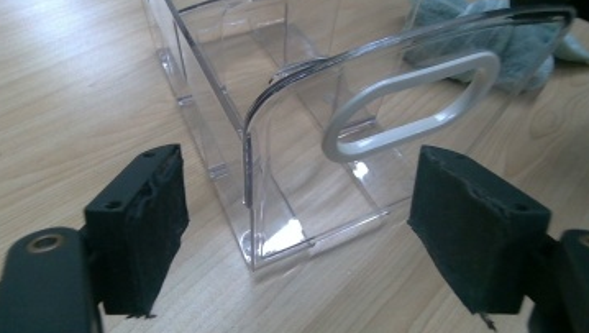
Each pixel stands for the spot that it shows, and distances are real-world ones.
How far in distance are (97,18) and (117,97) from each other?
122 mm

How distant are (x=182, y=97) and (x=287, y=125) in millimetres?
91

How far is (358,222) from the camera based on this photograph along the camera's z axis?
0.789ft

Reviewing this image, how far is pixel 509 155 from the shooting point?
29.1 cm

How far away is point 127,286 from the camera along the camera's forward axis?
0.241 feet

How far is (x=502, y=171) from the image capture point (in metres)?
0.280

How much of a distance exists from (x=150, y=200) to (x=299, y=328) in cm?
14.6

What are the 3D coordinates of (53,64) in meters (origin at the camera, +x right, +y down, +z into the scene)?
(-0.213, -0.090, 0.304)

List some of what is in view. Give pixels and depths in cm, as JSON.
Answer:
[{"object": "oval handle cut-out", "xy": [412, 102], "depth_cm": 31.8}]

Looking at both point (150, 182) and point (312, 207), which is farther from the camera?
point (312, 207)

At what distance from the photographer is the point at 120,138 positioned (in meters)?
0.262

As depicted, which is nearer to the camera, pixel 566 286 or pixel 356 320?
pixel 566 286

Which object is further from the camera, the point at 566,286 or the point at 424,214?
the point at 424,214

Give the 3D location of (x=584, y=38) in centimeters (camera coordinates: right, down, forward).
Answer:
(31.5, -13.9, 40.4)

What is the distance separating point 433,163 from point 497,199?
2.2 centimetres

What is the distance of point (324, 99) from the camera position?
299mm

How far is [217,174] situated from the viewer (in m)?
0.251

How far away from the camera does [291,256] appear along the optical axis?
22.0cm
